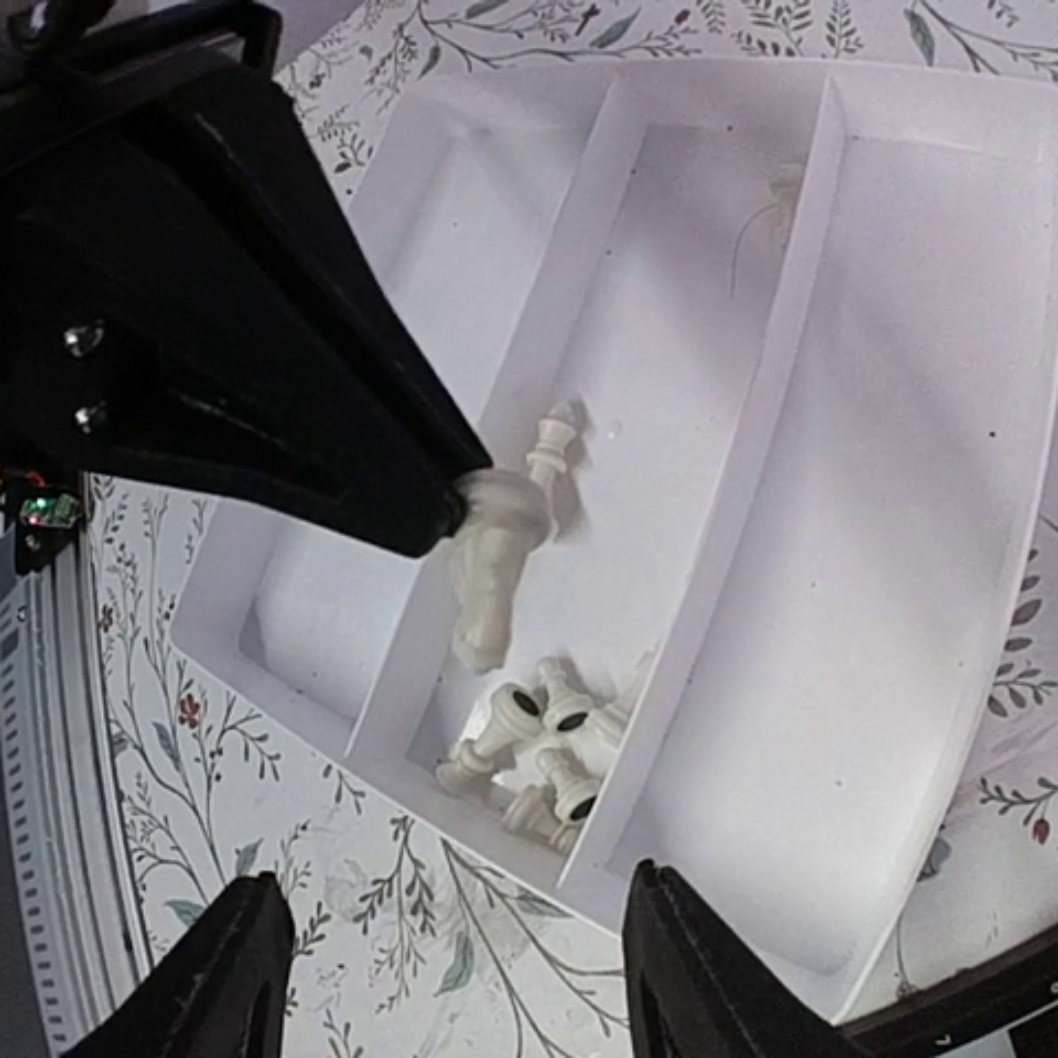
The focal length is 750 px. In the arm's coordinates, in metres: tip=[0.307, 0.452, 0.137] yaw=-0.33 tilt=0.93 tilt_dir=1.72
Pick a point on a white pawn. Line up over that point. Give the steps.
White pawn: at (530, 816)
Where the gripper would land: (684, 832)
Gap right in the picture ≈ -0.044 m
Gap up in the picture ≈ 0.007 m
Picture right, in the arm's axes = (cos(yaw), sin(yaw)) = (cos(-0.33), sin(-0.33)) = (0.946, -0.324)
Picture up, in the arm's axes = (-sin(yaw), cos(yaw)) = (0.324, 0.946)
Move = gap right × picture right + gap up × picture up = -0.044 × (0.946, -0.324) + 0.007 × (0.324, 0.946) = (-0.039, 0.021) m
New position = tip + move = (0.307, 0.452) + (-0.039, 0.021) = (0.268, 0.473) m
Distance to move = √((-0.039)² + 0.021²) = 0.044 m
Lined up before the move (within 0.02 m)? 0.044 ≥ 0.02, so no
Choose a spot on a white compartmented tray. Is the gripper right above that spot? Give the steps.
White compartmented tray: at (799, 508)
Where the gripper would land: (684, 832)
Gap right in the picture ≈ 0.045 m
Gap up in the picture ≈ 0.087 m
Picture right, in the arm's axes = (cos(yaw), sin(yaw)) = (cos(-0.33), sin(-0.33)) = (0.946, -0.324)
Picture up, in the arm's axes = (-sin(yaw), cos(yaw)) = (0.324, 0.946)
Move = gap right × picture right + gap up × picture up = 0.045 × (0.946, -0.324) + 0.087 × (0.324, 0.946) = (0.071, 0.068) m
New position = tip + move = (0.307, 0.452) + (0.071, 0.068) = (0.378, 0.520) m
Distance to move = √(0.071² + 0.068²) = 0.098 m
Lined up (within 0.02 m)? 0.098 ≥ 0.02, so no
